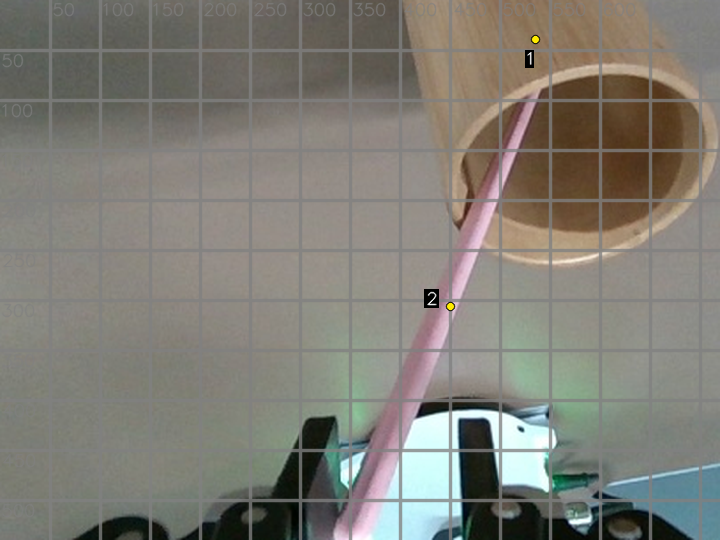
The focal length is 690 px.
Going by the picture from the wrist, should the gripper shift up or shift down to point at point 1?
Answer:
It has to go up to point at point 1.
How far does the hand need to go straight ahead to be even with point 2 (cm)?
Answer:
Close to 1.7 cm.
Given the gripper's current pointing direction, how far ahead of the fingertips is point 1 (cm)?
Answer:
That'd be 2.8 cm.
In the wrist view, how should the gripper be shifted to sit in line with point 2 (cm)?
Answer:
The offset is 1.3 cm to the right and 3.1 cm up.
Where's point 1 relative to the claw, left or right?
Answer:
Right, judging by the image.
